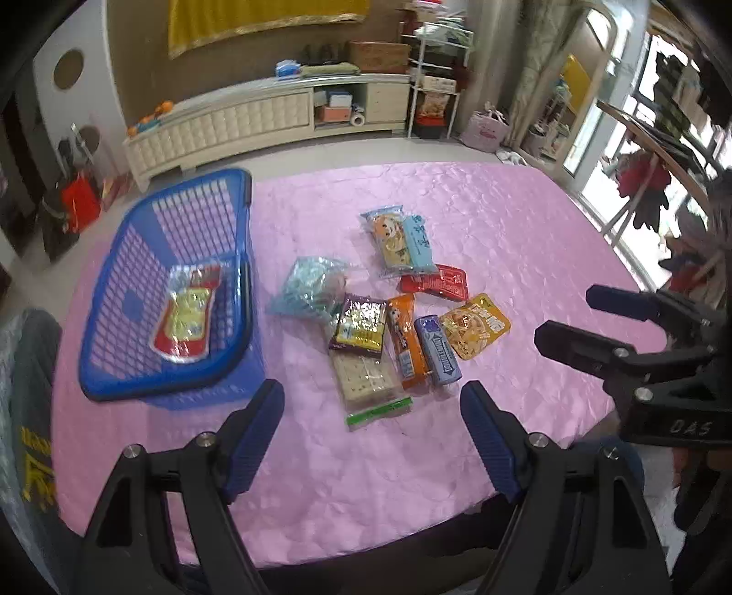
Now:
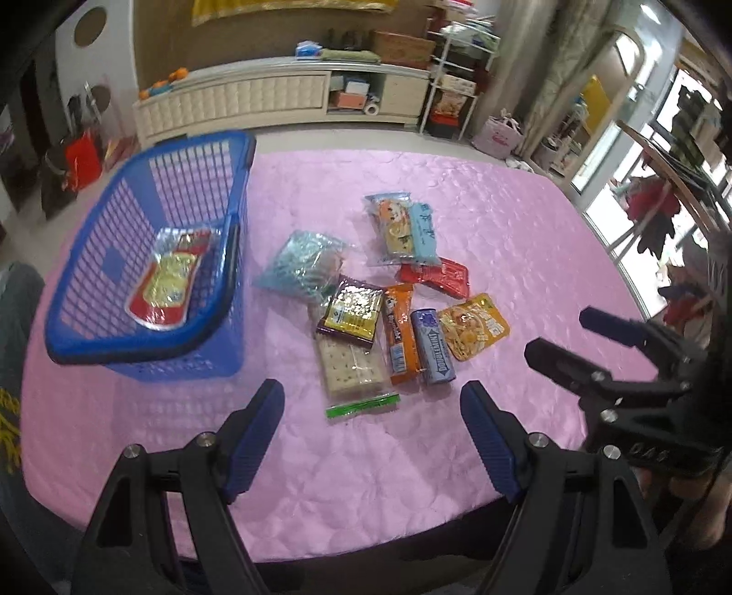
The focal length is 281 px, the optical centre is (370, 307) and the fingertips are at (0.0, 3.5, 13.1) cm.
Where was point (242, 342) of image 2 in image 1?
[262, 365]
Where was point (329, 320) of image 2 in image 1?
[340, 336]
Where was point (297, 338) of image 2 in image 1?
[312, 356]
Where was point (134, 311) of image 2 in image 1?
[158, 348]
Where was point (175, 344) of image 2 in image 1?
[204, 376]
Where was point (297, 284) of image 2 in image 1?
[306, 307]
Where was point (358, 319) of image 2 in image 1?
[366, 332]
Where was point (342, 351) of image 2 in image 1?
[354, 364]
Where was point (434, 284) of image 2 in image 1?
[434, 291]
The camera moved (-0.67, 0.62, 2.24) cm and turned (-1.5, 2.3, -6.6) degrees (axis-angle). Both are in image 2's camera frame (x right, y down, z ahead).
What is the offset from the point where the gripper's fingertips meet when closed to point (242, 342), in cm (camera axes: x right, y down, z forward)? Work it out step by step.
In image 1: (262, 365)
Lens distortion: small
Without the rotation = (262, 365) rotated by (1.5, -2.3, 6.6) degrees = (244, 345)
Shift in y = 345 - 342 = 3 px, too small to triangulate
Depth by eye ~ 23.5 cm
Right of the camera ~ -11.6 cm
Down from the camera ~ 3.1 cm
Offset = (right, down, depth) - fingertips = (-11.6, 3.1, 23.5) - (0.0, 3.5, 13.1) = (-11.6, -0.4, 10.4) cm
Would closing now pinch that exact spot? no
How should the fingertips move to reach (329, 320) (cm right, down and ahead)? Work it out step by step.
In image 1: (340, 336)
Lens distortion: small
Without the rotation = (340, 336) rotated by (1.5, -2.3, 6.6) degrees = (326, 324)
Shift in y = 324 - 320 = 4 px, too small to triangulate
Depth by eye ~ 25.6 cm
Right of the camera = (x - centre x) * depth / focal length = (329 - 370) * 25.6 / 281 = -3.7 cm
Down from the camera = (y - centre y) * depth / focal length = (320 - 307) * 25.6 / 281 = 1.2 cm
Offset = (right, down, depth) - fingertips = (-3.7, 1.2, 25.6) - (0.0, 3.5, 13.1) = (-3.7, -2.3, 12.5) cm
Would closing now pinch that exact spot? no
